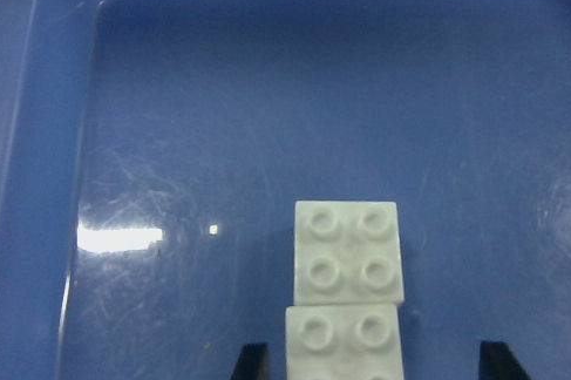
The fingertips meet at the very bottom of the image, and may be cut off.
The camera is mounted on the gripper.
Operator: How much farther forward along the gripper's axis is the tray at (202, 63) than the fingertips?
Options: 6.4cm | 3.6cm
Robot: 6.4cm
Operator: Relative to the hand, does the tray at (202, 63) fall on the left or right?
Options: left | right
Robot: left
Operator: Move the jaws to point at the block at (345, 367): how far each way? (in cm)
Robot: Left by 0.8cm and up by 0.6cm
Operator: How far do you have to raise or lower the gripper, in its own frame, to point straight at the tray at (202, 63)?
Options: down by 9.5cm | up by 9.5cm
Robot: up by 9.5cm
